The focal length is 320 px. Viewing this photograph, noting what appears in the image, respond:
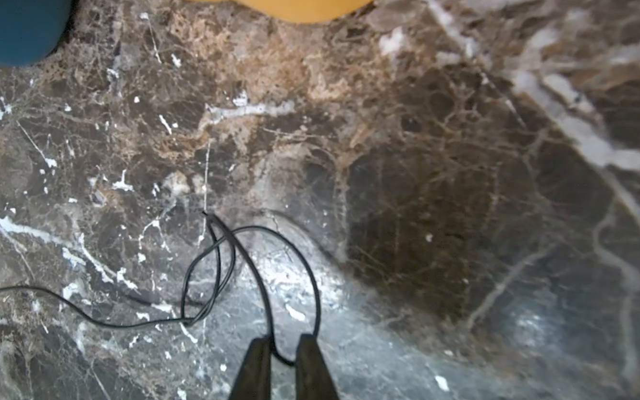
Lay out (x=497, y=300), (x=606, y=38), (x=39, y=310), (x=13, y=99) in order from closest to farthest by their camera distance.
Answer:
(x=606, y=38) → (x=497, y=300) → (x=13, y=99) → (x=39, y=310)

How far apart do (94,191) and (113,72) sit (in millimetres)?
61

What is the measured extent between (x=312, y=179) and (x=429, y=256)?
0.158ft

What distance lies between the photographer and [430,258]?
11.9cm

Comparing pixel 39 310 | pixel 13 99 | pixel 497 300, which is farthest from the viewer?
pixel 39 310

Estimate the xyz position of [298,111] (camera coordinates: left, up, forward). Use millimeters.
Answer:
(9, 32, 122)

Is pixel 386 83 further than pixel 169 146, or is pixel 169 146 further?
pixel 169 146

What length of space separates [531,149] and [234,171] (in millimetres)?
104

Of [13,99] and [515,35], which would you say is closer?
[515,35]

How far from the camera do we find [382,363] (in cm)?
13.1

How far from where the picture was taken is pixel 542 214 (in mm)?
107

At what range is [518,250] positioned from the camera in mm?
111

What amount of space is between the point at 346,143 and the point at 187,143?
0.073 metres

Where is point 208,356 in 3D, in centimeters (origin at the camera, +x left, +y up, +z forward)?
(5.5, -7.0, 15.7)

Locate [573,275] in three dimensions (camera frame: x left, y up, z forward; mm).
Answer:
(-74, -20, 108)

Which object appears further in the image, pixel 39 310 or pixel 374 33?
pixel 39 310

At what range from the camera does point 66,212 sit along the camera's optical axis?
17.1cm

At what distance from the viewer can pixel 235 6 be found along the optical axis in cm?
12.1

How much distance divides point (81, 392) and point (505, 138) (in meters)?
0.256

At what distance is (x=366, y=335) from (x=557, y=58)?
10.5 centimetres

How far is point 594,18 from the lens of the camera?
0.308 feet

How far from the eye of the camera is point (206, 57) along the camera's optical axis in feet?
0.423

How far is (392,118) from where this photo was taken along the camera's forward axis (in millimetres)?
113
